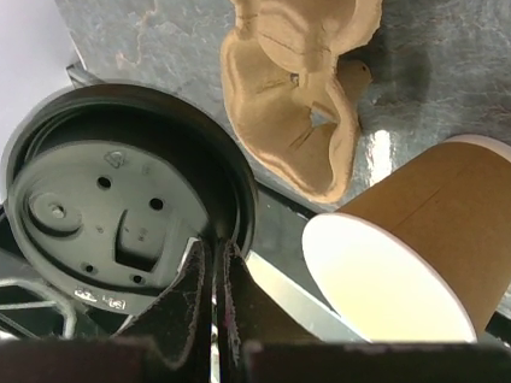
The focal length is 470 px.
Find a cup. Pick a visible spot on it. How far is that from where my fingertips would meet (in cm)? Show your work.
Where the fingertips would meet: pixel (217, 246), depth ≈ 14.9 cm
Cup: pixel (416, 260), depth ≈ 17.3 cm
Ahead = object depth - fingertip depth = 17.3 - 14.9 = 2.4 cm
Right of the fingertips ≈ 7.3 cm
Down from the fingertips ≈ 0.9 cm
Distance = √(ahead² + right² + down²) = √(2.4² + 7.3² + 0.9²) = 7.7 cm
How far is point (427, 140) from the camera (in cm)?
25.9
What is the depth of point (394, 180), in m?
0.216
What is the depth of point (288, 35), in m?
0.230
